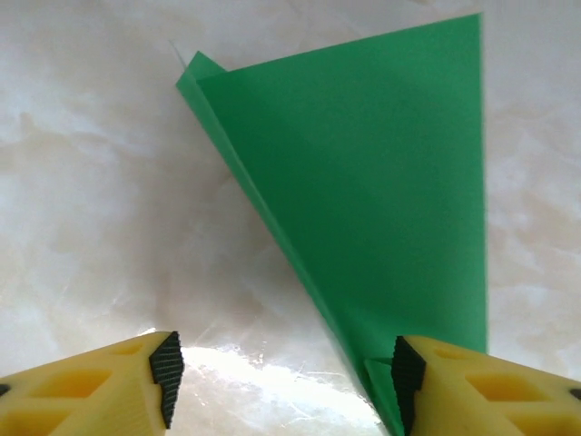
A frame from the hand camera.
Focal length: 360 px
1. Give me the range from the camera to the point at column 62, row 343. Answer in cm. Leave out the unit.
11.7
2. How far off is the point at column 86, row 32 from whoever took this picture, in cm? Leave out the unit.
10.5
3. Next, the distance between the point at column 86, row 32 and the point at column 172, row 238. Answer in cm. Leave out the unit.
6.6
